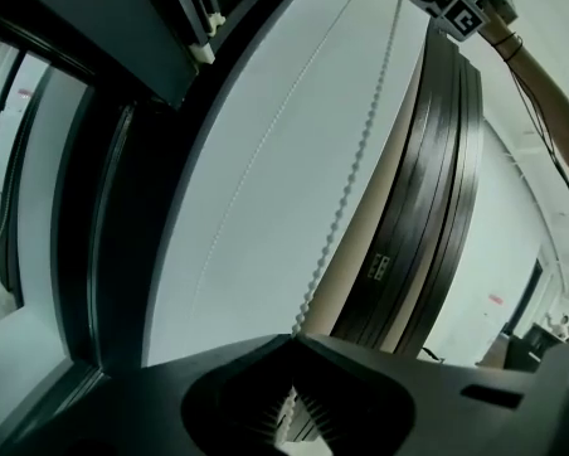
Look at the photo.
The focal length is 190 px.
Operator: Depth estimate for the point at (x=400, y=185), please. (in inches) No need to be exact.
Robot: roughly 14 in
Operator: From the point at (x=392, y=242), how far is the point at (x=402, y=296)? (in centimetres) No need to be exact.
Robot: roughly 29 cm
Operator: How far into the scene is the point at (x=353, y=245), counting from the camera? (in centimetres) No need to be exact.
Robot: roughly 35 cm
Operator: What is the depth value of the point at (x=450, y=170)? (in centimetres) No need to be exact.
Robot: roughly 46 cm
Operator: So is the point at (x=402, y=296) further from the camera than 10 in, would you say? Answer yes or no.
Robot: yes
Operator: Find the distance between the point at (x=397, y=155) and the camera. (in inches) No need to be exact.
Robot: roughly 13 in
